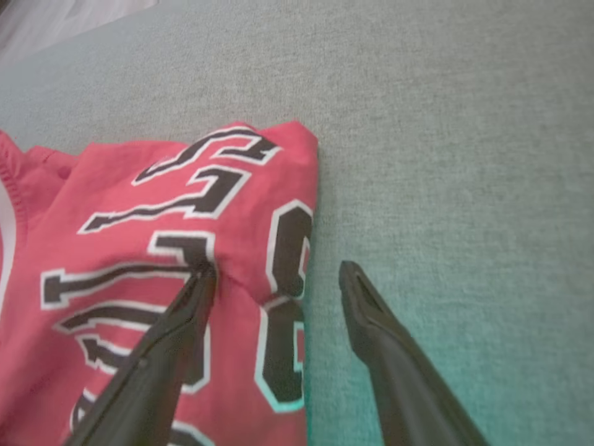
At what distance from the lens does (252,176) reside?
0.116m

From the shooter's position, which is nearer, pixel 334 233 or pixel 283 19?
pixel 334 233

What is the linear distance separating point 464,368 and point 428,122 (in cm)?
10.6

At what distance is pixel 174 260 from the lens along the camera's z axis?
96mm

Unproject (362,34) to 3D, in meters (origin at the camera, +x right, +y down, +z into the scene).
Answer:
(0.037, -0.108, 0.186)

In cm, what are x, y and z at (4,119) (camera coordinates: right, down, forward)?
(-26.7, -9.6, 25.8)

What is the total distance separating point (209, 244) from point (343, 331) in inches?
2.49

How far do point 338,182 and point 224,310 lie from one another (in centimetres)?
8.0

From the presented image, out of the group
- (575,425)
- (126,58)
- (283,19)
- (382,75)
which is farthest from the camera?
(126,58)

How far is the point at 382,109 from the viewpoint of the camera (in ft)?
0.517

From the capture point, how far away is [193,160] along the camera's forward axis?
0.408 feet

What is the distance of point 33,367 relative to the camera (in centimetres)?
10.4

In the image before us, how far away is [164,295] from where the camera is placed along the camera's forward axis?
101 mm

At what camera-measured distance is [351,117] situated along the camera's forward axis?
15.9 centimetres

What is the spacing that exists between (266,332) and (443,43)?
172 mm

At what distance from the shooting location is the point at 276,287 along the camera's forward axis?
10.1 centimetres

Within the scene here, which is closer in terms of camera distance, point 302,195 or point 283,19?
point 302,195

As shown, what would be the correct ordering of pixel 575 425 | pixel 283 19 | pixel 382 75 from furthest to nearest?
pixel 283 19 → pixel 382 75 → pixel 575 425

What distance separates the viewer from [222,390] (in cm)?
8.9

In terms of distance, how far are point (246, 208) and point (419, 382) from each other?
0.073m

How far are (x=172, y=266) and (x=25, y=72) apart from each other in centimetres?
36.5

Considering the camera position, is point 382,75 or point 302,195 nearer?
point 302,195

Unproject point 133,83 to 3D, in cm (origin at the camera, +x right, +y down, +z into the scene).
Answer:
(-12.0, -10.3, 22.2)
